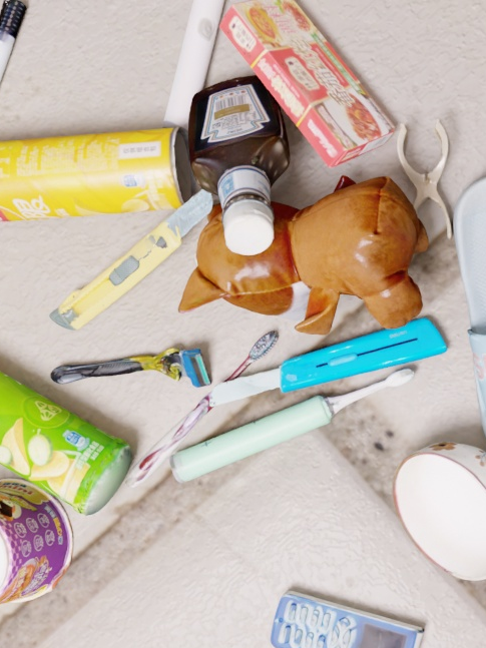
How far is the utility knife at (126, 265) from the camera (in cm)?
78.5
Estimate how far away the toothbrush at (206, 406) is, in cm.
79.6
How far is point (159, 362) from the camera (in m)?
0.79
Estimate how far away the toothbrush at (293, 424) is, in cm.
78.3
